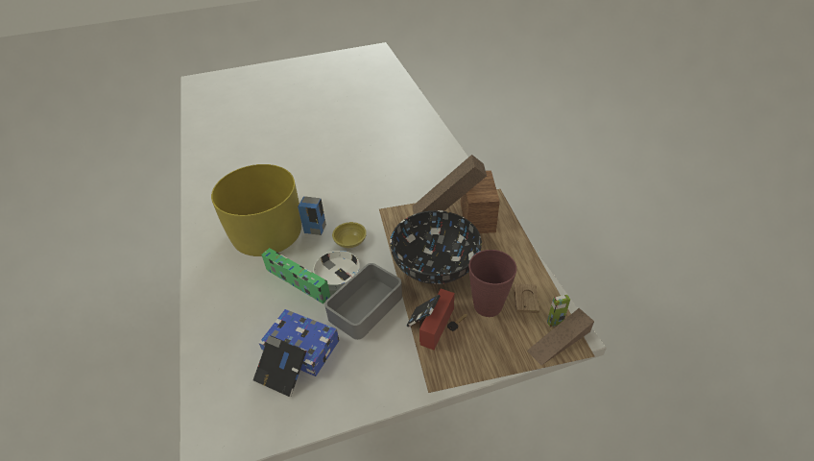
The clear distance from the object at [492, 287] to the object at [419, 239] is 1.9 centimeters.
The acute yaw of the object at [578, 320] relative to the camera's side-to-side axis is 33°.
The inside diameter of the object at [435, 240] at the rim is 19.5 centimeters.
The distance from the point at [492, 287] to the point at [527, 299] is 14.9 centimeters.
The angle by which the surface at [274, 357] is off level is 37°.
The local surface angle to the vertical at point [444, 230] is 38°.
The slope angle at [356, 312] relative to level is 0°.
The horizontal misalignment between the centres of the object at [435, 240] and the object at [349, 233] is 22.2 centimeters.
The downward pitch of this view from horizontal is 44°.
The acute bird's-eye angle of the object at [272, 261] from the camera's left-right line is 35°.
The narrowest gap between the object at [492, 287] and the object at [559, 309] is 8.2 centimeters.
